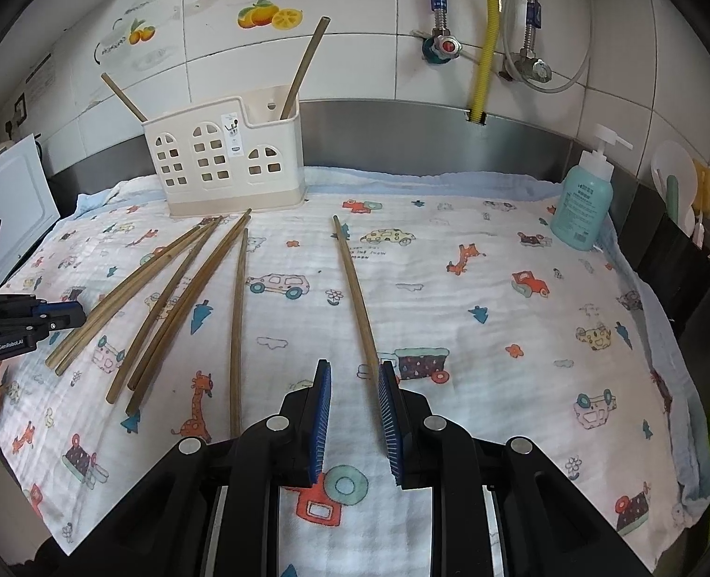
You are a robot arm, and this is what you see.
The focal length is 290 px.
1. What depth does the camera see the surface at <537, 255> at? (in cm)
25.8 centimetres
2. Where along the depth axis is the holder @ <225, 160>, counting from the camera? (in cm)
27.5 centimetres
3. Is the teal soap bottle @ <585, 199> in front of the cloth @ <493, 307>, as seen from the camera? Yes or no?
no
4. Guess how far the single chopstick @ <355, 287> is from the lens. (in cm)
22.0 centimetres
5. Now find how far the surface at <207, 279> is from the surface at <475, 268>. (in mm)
235 millimetres
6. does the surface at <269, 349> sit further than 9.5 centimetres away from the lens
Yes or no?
yes
